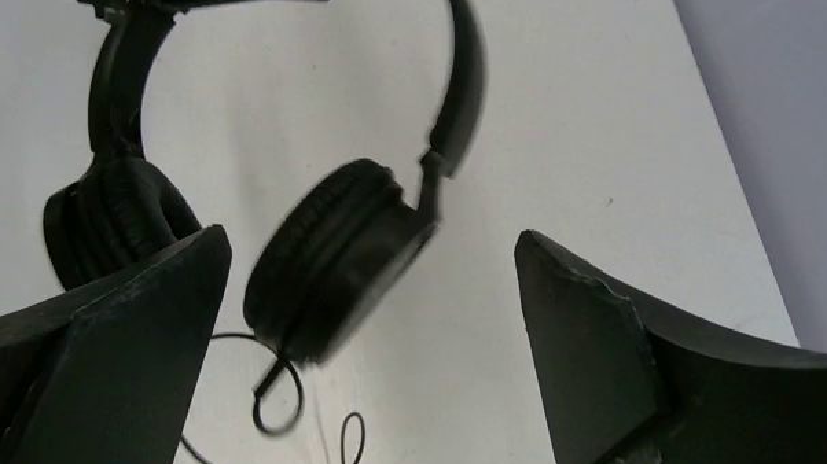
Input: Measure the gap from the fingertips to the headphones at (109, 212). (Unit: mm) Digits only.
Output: 92
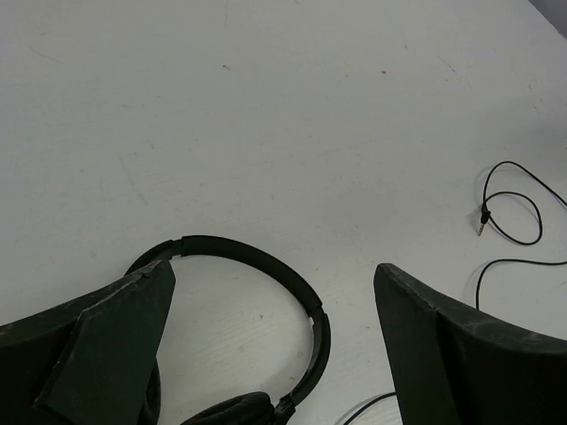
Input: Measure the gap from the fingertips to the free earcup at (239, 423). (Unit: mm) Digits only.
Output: 128
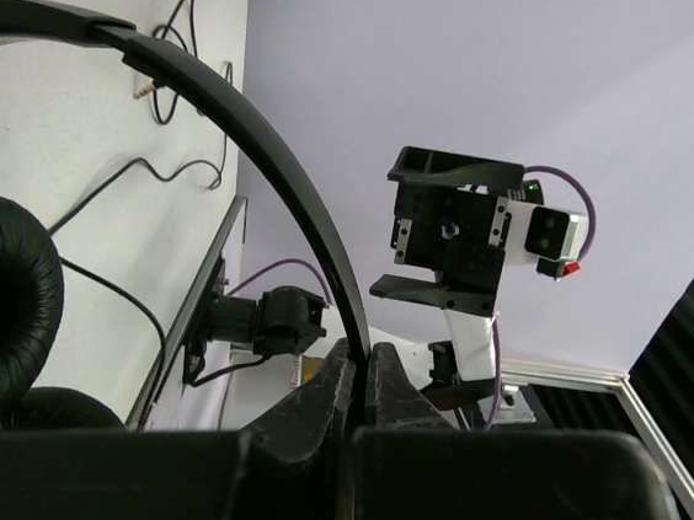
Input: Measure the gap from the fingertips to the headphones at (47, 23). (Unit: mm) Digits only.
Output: 110
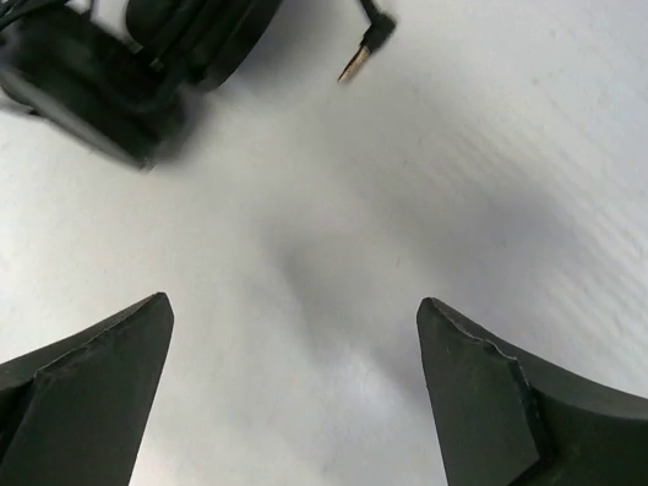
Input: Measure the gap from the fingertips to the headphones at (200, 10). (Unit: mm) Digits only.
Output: 103
